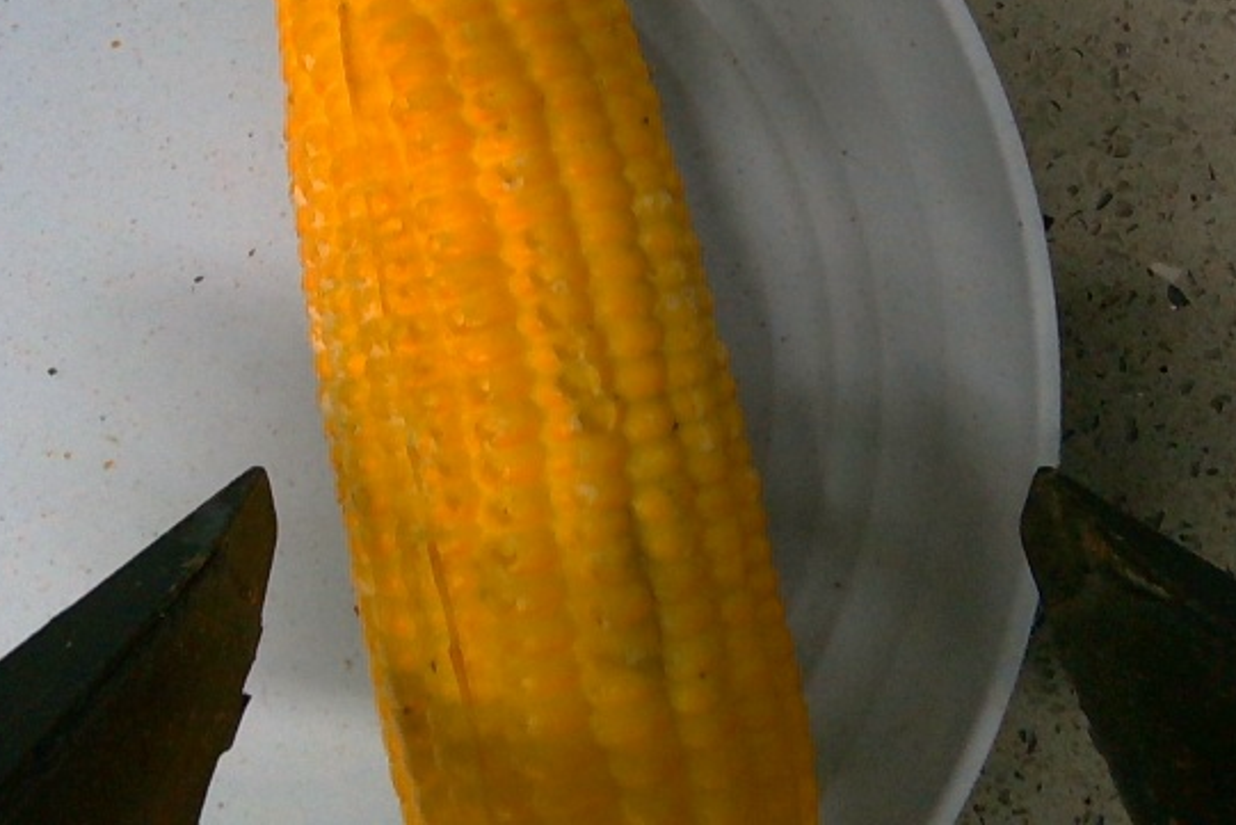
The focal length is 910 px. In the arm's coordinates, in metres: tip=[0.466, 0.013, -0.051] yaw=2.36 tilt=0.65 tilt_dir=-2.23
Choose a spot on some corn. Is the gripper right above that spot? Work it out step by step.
Corn: at (533, 323)
Where the gripper would land: (625, 492)
Error right in the picture: about -0.010 m
Error up in the picture: about 0.018 m
Picture right, in the arm's axes = (cos(yaw), sin(yaw)) = (cos(2.36), sin(2.36)) = (-0.710, 0.704)
Picture up, in the arm's axes = (-sin(yaw), cos(yaw)) = (-0.704, -0.710)
Move = error right * picture right + error up * picture up = -0.010 * (-0.710, 0.704) + 0.018 * (-0.704, -0.710) = (-0.006, -0.020) m
New position = tip + move = (0.466, 0.013) + (-0.006, -0.020) = (0.460, -0.007) m
Length of the move = sqrt((-0.006)^2 + (-0.020)^2) = 0.021 m
Lined up (within 0.02 m)? 0.021 >= 0.02, so no
